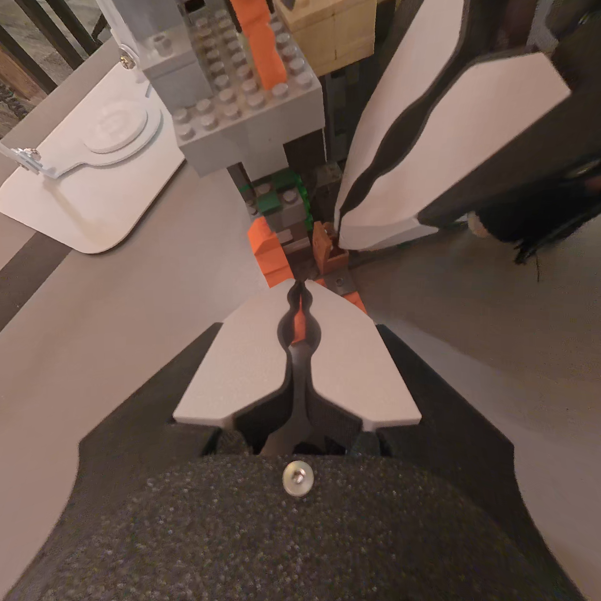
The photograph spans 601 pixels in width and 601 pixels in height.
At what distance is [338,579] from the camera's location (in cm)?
3.8

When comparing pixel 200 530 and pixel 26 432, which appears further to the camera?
pixel 26 432

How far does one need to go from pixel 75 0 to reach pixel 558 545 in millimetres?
3699

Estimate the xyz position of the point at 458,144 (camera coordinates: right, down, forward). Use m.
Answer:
(0.045, -0.045, 0.073)

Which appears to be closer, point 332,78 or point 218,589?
point 218,589

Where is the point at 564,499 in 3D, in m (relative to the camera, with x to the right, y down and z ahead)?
(0.112, 0.085, 0.108)

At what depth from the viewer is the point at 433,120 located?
79 millimetres

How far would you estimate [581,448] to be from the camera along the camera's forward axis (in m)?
0.113

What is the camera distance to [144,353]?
16.7 centimetres

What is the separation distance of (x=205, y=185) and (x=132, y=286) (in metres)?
0.096

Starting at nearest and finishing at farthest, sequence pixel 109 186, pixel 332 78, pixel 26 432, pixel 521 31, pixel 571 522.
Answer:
pixel 521 31 < pixel 571 522 < pixel 332 78 < pixel 26 432 < pixel 109 186

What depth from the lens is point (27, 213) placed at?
0.745 feet

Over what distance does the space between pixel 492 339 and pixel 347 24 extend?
0.503 feet

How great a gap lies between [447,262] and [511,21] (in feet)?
0.330

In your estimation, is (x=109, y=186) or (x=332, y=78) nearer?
(x=332, y=78)

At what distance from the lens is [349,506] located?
0.045 meters

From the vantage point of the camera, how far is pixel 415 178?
0.085 metres

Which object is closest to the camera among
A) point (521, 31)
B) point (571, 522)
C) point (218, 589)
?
point (218, 589)

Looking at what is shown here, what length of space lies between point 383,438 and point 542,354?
4.82 inches

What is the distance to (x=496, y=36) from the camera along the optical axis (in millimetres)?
76

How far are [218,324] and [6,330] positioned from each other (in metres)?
0.211

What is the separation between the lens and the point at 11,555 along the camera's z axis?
0.138m

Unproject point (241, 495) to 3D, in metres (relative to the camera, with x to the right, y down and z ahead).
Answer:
(-0.011, 0.035, 0.047)
